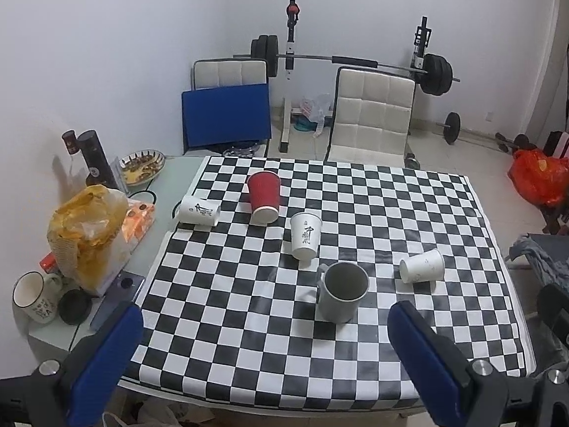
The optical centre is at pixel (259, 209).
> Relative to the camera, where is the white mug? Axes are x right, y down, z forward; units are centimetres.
(-52.0, 19.0, 53.8)
